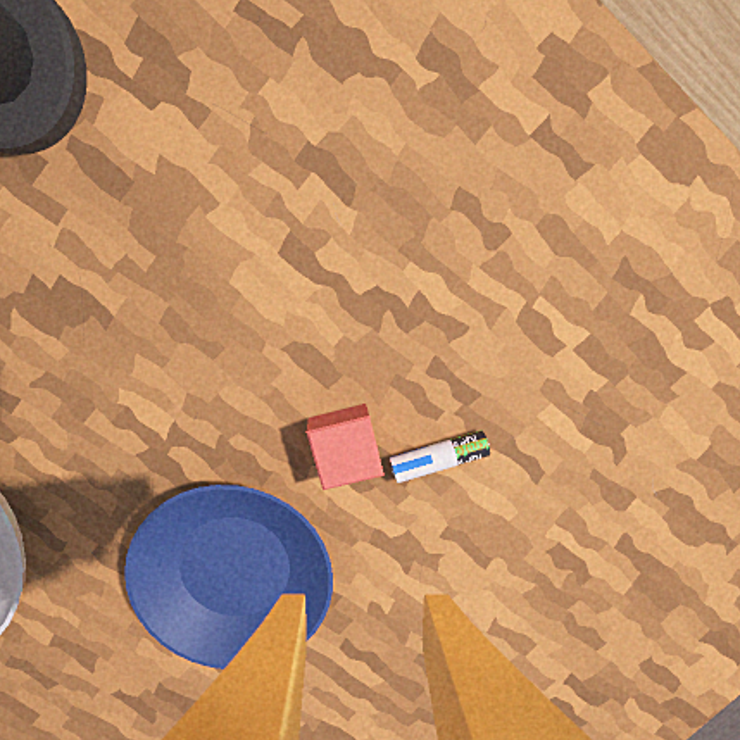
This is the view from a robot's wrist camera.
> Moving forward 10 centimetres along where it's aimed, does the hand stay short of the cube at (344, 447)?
yes
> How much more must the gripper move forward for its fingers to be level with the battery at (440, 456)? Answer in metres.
Close to 0.238 metres.
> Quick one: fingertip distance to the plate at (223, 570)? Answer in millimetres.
Estimated at 293 millimetres.
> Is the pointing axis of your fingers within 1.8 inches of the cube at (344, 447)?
yes
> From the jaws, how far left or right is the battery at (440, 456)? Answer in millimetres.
It comes to 58 millimetres to the right.
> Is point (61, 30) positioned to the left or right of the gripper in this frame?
Looks like left.
